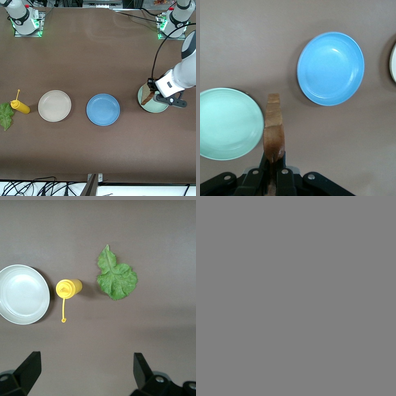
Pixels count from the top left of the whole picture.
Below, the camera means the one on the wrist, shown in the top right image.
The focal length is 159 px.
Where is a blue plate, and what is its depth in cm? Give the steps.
Pixel: (331, 68)
Edges: (330, 32), (330, 105)
Size in pixels = 105 − 32 = 73 px
True size ≈ 19.9 cm
Depth = focal length × true size / size in pixels = 159 × 19.9 / 73 = 43.3 cm
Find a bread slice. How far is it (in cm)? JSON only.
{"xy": [274, 126], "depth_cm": 14.1}
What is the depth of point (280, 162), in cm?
13.5
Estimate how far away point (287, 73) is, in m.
0.432
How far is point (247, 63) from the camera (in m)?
0.403
